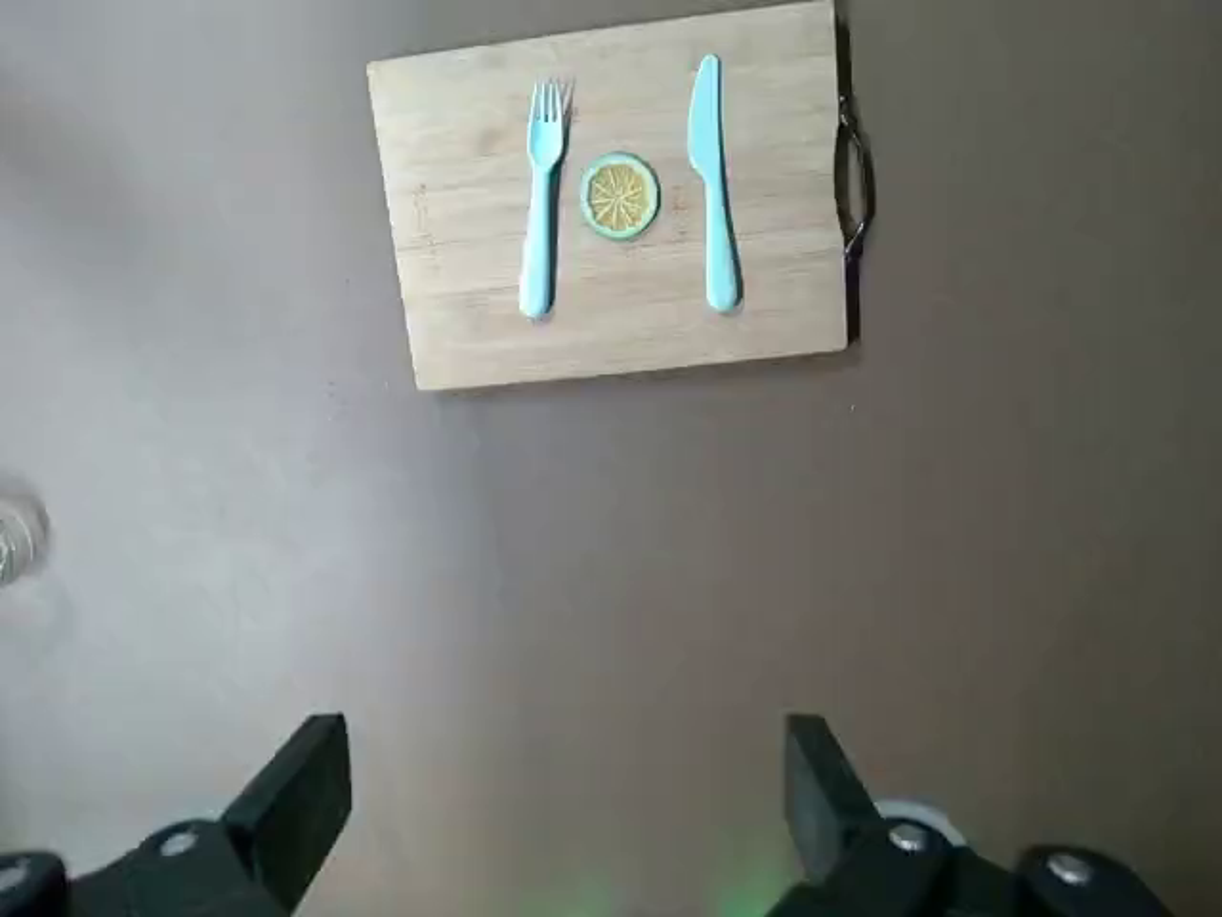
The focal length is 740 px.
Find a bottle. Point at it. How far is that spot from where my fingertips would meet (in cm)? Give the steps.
Where the fingertips would meet: at (573, 721), depth ≈ 15.6 cm
Bottle: at (10, 535), depth ≈ 65.2 cm
Forward = object depth - fingertip depth = 65.2 - 15.6 = 49.6 cm
Right of the fingertips ≈ -52.7 cm
Down from the fingertips ≈ 1.1 cm
Distance = √(forward² + right² + down²) = √(49.6² + (-52.7)² + 1.1²) = 72.4 cm
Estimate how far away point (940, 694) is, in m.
0.617
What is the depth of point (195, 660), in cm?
66.7
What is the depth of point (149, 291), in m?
0.595
